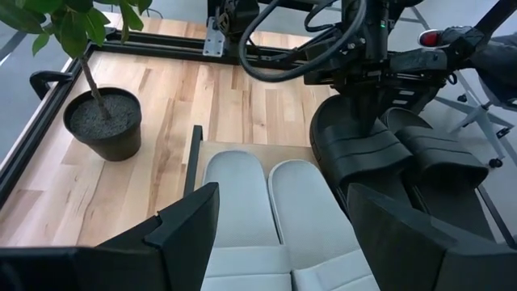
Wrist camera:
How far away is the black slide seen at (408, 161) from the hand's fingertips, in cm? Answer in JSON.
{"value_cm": 31.4}

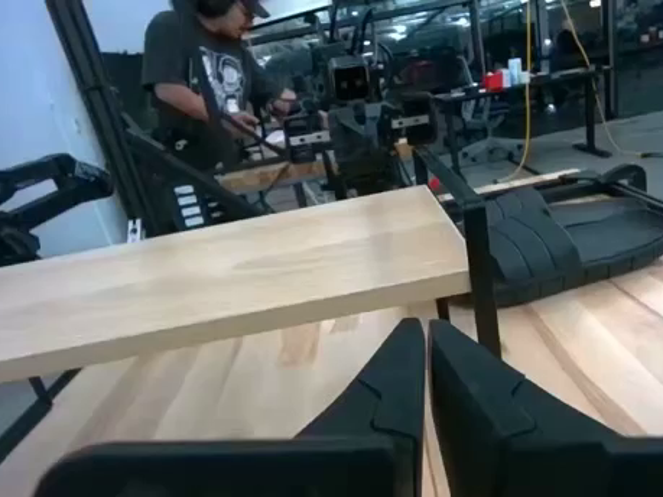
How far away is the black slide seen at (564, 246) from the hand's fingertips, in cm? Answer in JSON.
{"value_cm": 41.1}

